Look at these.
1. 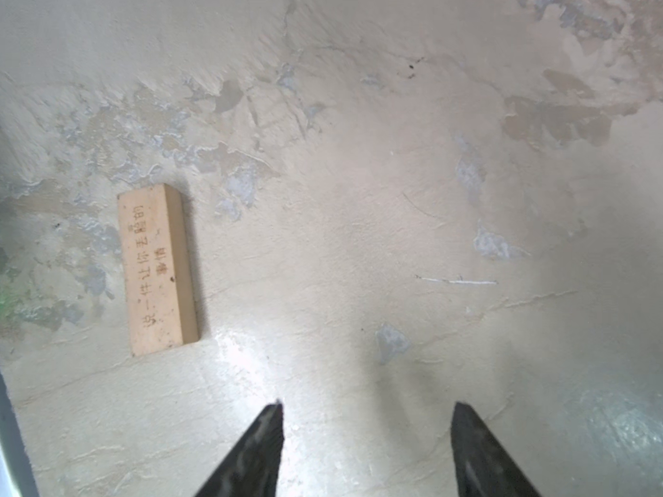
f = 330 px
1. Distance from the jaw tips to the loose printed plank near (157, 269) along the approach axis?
I'd say 2.8 in.
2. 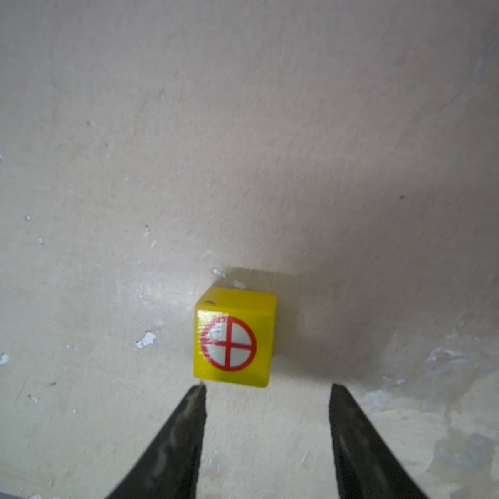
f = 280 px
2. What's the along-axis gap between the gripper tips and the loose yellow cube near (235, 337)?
Around 0.6 in to go.
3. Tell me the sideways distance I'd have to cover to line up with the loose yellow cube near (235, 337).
0.4 in to the left.
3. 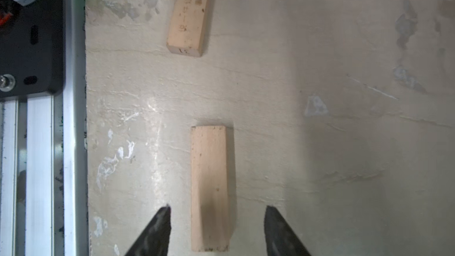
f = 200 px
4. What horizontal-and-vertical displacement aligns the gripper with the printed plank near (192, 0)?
0.7 in to the left and 3.5 in up in the gripper's frame.
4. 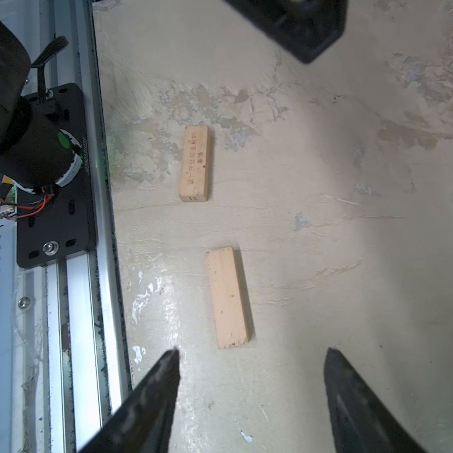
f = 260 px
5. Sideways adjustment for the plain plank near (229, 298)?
0.7 in to the left to line up with the plain plank near (229, 298).
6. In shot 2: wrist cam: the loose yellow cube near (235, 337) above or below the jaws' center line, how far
Roughly 0.5 in up.
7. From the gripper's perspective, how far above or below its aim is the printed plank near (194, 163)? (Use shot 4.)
A correction of 0.9 in up.
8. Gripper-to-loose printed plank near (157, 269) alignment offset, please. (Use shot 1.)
Shift it 3.8 in to the left and 0.3 in up.
